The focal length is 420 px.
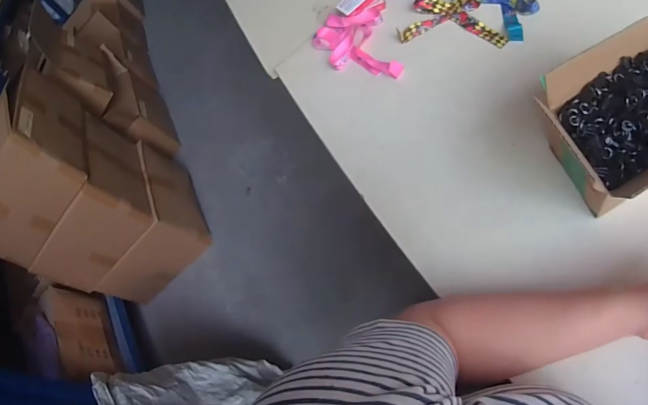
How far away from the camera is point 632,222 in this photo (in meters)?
0.354

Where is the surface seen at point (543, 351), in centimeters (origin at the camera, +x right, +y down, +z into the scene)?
(18.4, 14.1, 32.4)

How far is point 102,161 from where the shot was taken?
1.338 m

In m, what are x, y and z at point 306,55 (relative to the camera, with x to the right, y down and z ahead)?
(-0.034, -0.231, 0.649)

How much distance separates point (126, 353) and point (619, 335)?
165.5cm

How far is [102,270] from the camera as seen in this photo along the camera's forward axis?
1.408 m

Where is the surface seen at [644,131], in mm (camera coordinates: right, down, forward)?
(274, -55, 284)

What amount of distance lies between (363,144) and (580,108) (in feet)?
0.941

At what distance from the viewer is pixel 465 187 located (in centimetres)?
46.0

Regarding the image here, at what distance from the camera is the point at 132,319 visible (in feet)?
5.394

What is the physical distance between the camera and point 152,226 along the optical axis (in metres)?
1.399

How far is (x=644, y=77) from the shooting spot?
296mm

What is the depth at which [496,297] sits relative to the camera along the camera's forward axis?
350 mm

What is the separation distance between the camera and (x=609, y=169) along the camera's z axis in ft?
1.004
